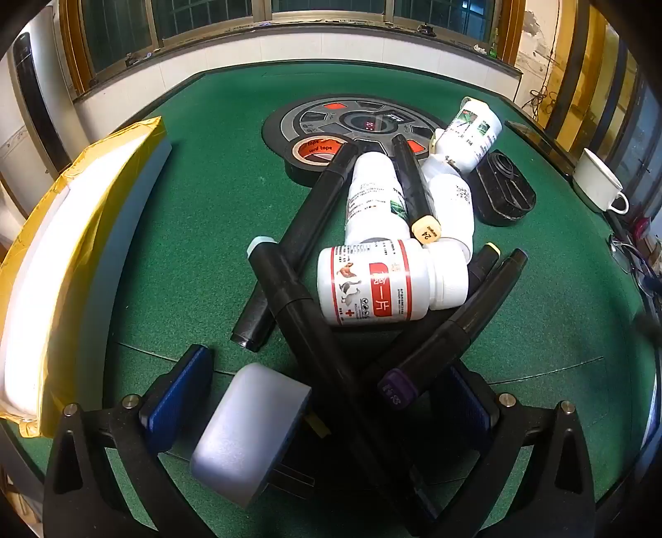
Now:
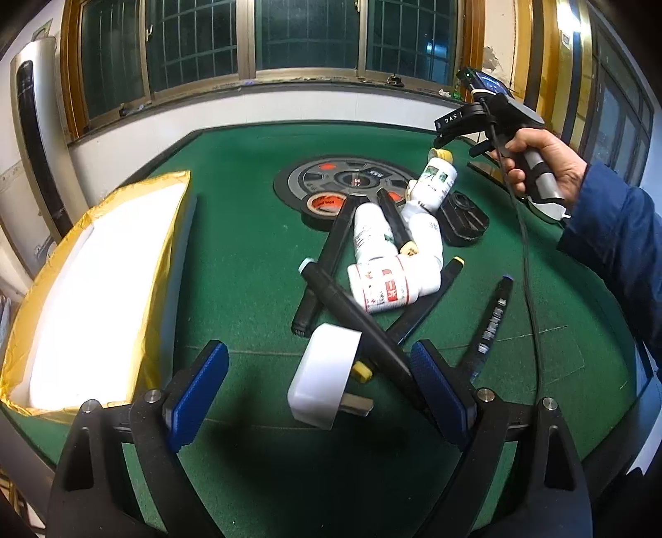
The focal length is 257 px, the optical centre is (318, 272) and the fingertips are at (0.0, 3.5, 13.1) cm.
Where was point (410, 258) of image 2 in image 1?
[421, 247]
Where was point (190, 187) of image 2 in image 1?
[156, 136]
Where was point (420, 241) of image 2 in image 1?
[442, 217]
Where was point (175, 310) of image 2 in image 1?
[112, 293]
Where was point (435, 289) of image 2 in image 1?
[459, 301]
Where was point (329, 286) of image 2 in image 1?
[281, 288]
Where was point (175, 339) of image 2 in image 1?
[109, 332]
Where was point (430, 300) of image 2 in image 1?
[446, 316]
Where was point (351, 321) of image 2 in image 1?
[304, 353]
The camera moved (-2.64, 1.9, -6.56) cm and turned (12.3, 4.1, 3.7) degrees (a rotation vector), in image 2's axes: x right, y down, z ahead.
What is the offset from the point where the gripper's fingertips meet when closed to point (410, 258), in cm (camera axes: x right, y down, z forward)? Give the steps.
In image 1: (421, 247)
Lens distortion: small
Without the rotation = (421, 247) rotated by (-12.3, -4.1, -3.7) degrees = (400, 296)
Shift in y = 296 - 258 = 38 px
Pixels from centre = 296 - 272 = 24 px
Depth = (focal length * move down - pixels from centre * move ahead) / shift = (257 * 1.9 - 24 * (-6.56)) / 38 = (488.3 - (-157.44)) / 38 = 645.74 / 38 = 17.0 cm
Right of the camera ≈ 6.4 cm
Down from the camera ≈ -0.9 cm
From the fingertips = (right, down, depth) - fingertips = (6.4, -0.9, 17.0) - (0.0, 3.5, 13.1) = (6.4, -4.4, 3.9) cm
If I closed now, would that point be between the fingertips? no
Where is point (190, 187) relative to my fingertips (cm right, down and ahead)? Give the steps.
In image 1: (156, 136)
Lens distortion: too large to triangulate
Estimated depth ≈ 25.8 cm
Right of the camera ≈ -14.8 cm
Down from the camera ≈ -9.8 cm
From the fingertips = (right, down, depth) - fingertips = (-14.8, -9.8, 25.8) - (0.0, 3.5, 13.1) = (-14.8, -13.3, 12.7) cm
If I closed now, would that point be between the fingertips? no
